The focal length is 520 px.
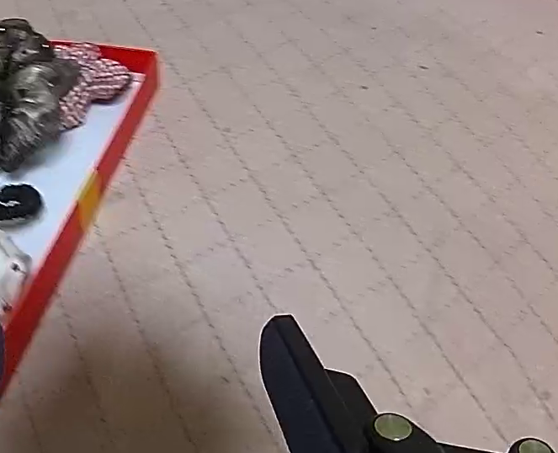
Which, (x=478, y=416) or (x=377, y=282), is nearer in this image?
(x=478, y=416)

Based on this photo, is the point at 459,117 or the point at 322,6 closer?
the point at 459,117

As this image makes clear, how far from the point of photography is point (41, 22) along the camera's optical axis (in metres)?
0.429

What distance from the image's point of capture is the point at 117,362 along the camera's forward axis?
0.788 feet

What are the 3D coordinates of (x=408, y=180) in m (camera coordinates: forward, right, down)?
(0.334, 0.087, -0.028)

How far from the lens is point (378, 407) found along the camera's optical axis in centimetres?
24.0

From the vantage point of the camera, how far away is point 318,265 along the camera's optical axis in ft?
0.949

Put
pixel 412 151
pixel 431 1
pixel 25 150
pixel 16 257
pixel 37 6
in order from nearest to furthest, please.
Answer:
pixel 16 257 < pixel 25 150 < pixel 412 151 < pixel 37 6 < pixel 431 1

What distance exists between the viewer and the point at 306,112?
0.366m

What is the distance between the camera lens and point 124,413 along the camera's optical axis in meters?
0.224

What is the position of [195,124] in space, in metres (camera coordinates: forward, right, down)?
(0.350, -0.057, -0.071)

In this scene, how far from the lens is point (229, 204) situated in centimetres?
31.0

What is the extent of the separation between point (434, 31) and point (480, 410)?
33.6cm

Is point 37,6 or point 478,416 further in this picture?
point 37,6

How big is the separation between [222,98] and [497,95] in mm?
228

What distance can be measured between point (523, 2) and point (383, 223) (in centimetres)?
38.2

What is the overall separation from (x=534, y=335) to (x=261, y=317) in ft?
0.526

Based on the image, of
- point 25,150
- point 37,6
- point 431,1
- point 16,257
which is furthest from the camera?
point 431,1

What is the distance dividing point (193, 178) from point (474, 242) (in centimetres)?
18.1

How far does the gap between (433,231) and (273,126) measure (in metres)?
0.130

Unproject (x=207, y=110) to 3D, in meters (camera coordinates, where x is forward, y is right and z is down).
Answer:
(0.359, -0.049, -0.082)

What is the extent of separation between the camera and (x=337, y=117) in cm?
36.5

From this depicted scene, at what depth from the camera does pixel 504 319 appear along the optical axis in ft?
0.902
